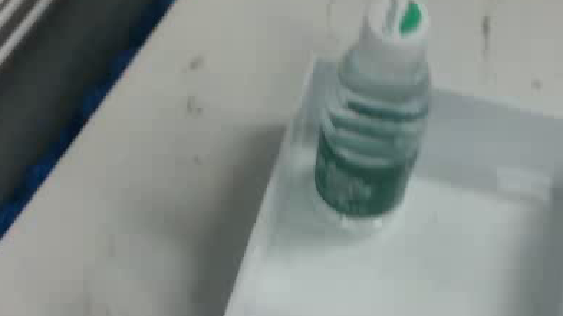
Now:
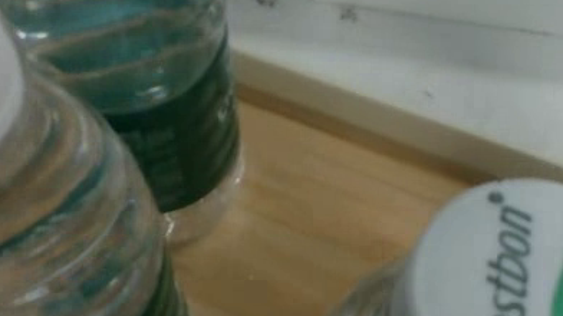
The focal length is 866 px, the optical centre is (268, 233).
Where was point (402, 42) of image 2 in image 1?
out of view
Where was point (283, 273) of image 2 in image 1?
out of view
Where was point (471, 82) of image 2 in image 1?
out of view
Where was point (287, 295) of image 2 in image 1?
out of view
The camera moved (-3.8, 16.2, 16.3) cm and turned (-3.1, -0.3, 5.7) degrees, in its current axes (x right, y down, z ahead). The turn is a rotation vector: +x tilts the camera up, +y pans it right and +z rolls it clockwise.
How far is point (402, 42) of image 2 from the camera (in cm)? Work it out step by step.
Match in image 1: out of view, so can't triangulate
Estimated depth ≈ 35.8 cm
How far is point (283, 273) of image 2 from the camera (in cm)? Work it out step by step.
Match in image 1: out of view, so can't triangulate
Estimated depth ≈ 32.0 cm
